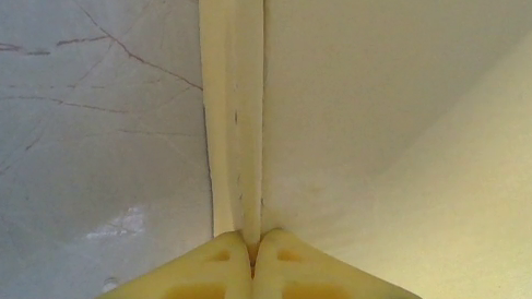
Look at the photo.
The gripper-frame move from the fingertips to the paper box located at [398, 52] is 33 millimeters right, 39 millimeters up and 23 millimeters forward.
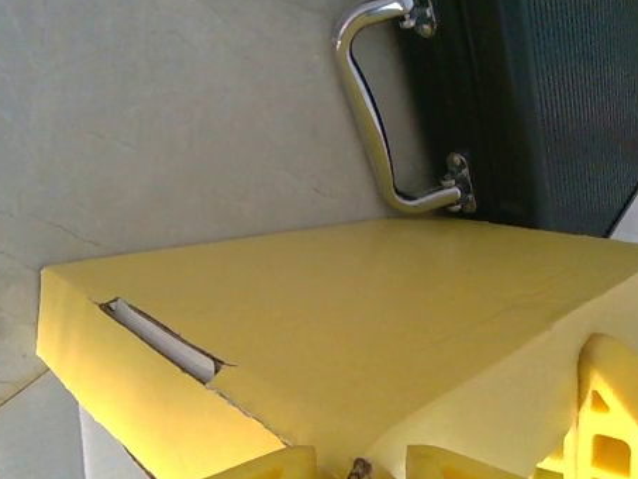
The gripper-frame move from the fingertips to the case handle located at [368, 96] is 5 millimeters right, 32 millimeters up and 188 millimeters forward.
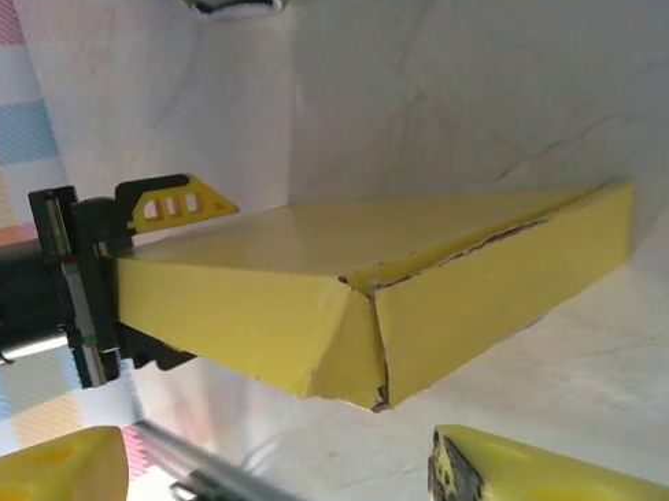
The gripper-frame move from the fingertips to the paper box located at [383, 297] is 25 millimeters right, 9 millimeters up and 38 millimeters forward.
